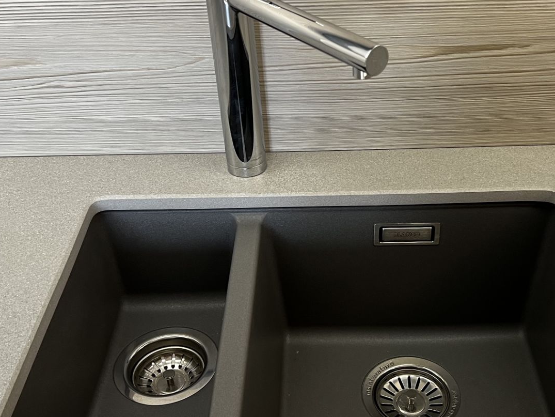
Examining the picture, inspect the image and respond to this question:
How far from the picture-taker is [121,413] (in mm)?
872

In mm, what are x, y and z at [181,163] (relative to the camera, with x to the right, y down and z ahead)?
(-129, -61, 966)

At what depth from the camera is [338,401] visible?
35.4 inches

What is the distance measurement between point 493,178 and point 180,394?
0.49 m

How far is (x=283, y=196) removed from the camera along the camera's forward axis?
0.89 m

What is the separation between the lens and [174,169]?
955mm

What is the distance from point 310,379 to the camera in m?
0.93

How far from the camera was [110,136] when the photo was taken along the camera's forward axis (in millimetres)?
981

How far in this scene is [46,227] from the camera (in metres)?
0.88

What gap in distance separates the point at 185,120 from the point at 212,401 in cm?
42

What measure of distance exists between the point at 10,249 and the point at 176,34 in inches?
12.8

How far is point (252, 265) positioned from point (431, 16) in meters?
0.38

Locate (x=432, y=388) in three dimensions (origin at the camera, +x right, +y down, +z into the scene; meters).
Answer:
(0.21, 0.24, 0.91)

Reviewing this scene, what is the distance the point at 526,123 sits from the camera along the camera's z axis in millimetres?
928

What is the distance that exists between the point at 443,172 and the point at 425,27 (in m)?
0.19

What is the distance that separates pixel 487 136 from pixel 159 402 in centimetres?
56

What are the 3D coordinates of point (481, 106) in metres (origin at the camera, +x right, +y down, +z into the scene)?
(0.28, -0.14, 0.92)

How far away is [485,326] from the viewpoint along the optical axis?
0.98m
